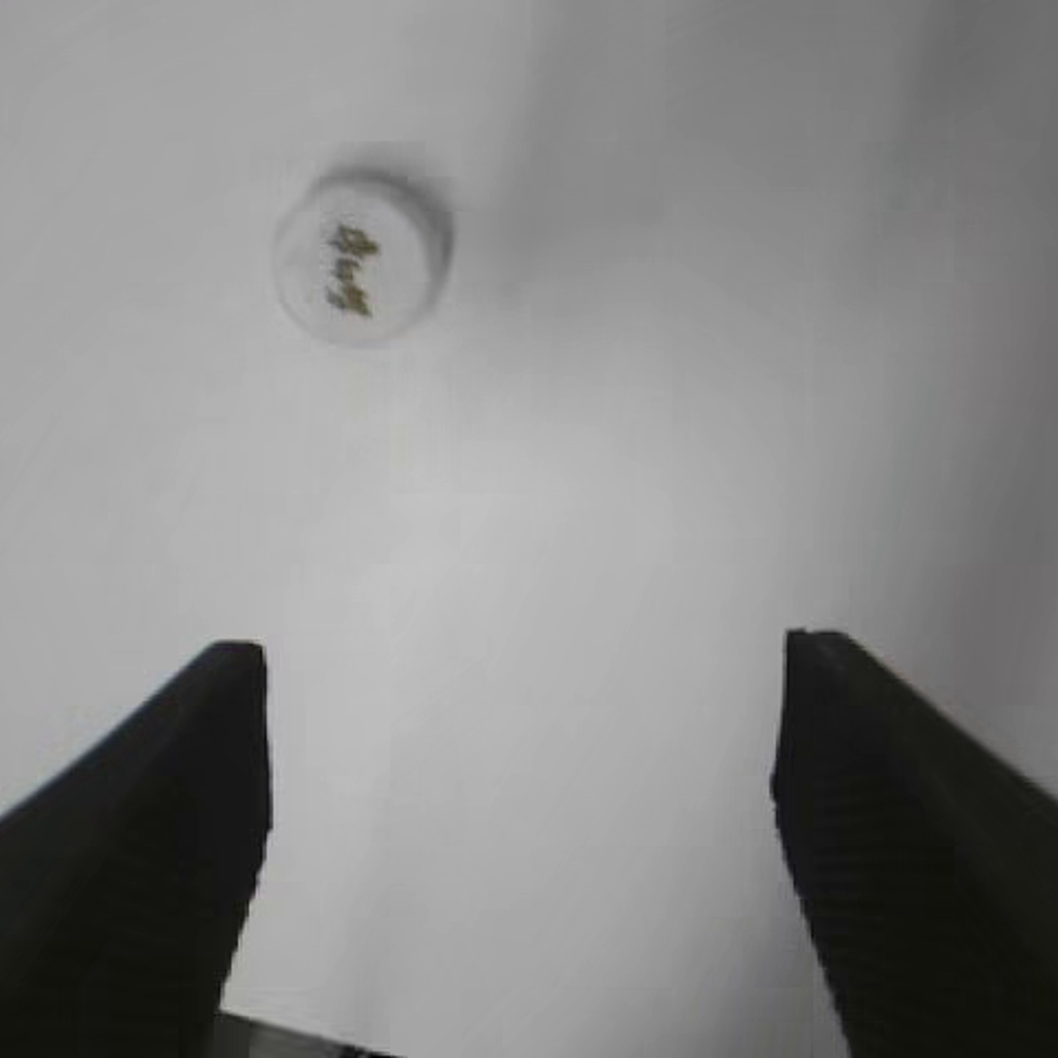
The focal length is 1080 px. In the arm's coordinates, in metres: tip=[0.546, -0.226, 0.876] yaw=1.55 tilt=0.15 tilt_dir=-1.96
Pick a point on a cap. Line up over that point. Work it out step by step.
Cap: pixel (362, 258)
Where the gripper would land: (582, 461)
Error right in the picture: about -0.038 m
Error up in the picture: about 0.037 m
Picture right, in the arm's axes = (cos(yaw), sin(yaw)) = (cos(1.55), sin(1.55)) = (0.021, 1.000)
Picture up, in the arm's axes = (-sin(yaw), cos(yaw)) = (-1.000, 0.021)
Move = error right * picture right + error up * picture up = -0.038 * (0.021, 1.000) + 0.037 * (-1.000, 0.021) = (-0.038, -0.037) m
Goal = tip + move = (0.546, -0.226) + (-0.038, -0.037) = (0.508, -0.263) m
Length of the move = sqrt((-0.038)^2 + (-0.037)^2) = 0.053 m
Lined up before the move (within 0.02 m)? 0.053 >= 0.02, so no
